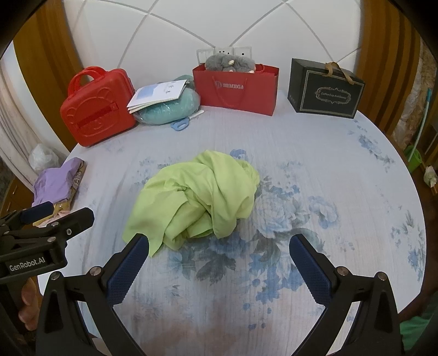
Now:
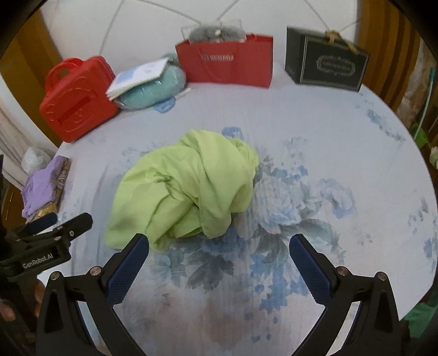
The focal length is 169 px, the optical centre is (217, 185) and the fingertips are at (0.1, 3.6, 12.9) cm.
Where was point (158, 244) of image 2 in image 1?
[175, 241]
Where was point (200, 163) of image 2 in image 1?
[213, 178]
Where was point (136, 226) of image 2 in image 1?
[156, 226]
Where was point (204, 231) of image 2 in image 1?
[215, 232]
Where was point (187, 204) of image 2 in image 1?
[200, 211]
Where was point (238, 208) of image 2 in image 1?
[242, 215]
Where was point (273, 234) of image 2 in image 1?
[269, 238]
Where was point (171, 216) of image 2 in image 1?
[187, 219]
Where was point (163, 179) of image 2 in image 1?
[181, 188]
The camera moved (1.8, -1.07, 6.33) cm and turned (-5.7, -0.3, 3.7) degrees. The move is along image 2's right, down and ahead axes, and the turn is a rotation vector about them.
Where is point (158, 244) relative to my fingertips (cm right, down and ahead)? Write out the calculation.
Same point in image 1: (175, 241)
Lens distortion: too large to triangulate
Estimated depth ≈ 21.8 cm
Right of the camera ≈ -8.4 cm
Down from the camera ≈ 8.3 cm
Offset = (right, down, depth) - fingertips = (-8.4, 8.3, 21.8) - (0.1, 3.6, 12.9) = (-8.5, 4.7, 8.9) cm
If I closed now, would that point be between the fingertips? no
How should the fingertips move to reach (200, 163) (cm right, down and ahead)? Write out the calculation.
Same point in image 1: (213, 178)
Lens distortion: small
Corrected for the turn = (213, 178) rotated by (5.7, 0.3, -3.7) degrees = (213, 161)
Disparity in x = 213 - 200 = 13 px
Pixels from centre = 213 - 217 = -4 px
Depth = (focal length × move right - pixels from centre × move ahead) / disparity = (169 × 1.8 - (-4) × 6.33) / 13 = (304.2 - (-25.32)) / 13 = 329.52 / 13 = 25.3 cm
Right of the camera = (x - centre x) × depth / focal length = (200 - 217) × 25.3 / 169 = -2.5 cm
Down from the camera = (y - centre y) × depth / focal length = (163 - 185) × 25.3 / 169 = -3.3 cm
Offset = (right, down, depth) - fingertips = (-2.5, -3.3, 25.3) - (0.1, 3.6, 12.9) = (-2.6, -6.9, 12.4) cm
If I closed now, would that point be between the fingertips? no
